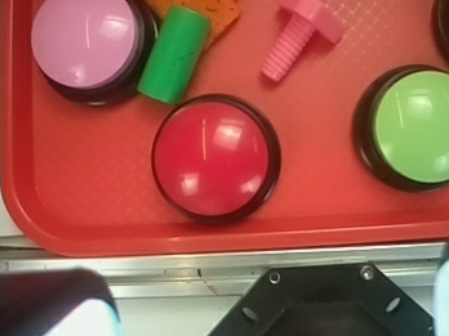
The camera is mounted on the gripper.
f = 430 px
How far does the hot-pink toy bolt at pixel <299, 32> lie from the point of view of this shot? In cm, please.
It's roughly 27.6 centimetres from the lens.
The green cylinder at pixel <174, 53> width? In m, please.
About 0.028 metres across.
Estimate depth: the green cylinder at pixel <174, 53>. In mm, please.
Roughly 269 millimetres from the viewpoint.
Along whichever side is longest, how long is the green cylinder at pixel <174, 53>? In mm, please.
Somewhere around 61 millimetres.
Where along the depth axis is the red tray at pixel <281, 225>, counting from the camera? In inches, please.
11.4 inches or so.
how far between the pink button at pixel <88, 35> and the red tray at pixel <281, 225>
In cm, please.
Roughly 17.7 centimetres.
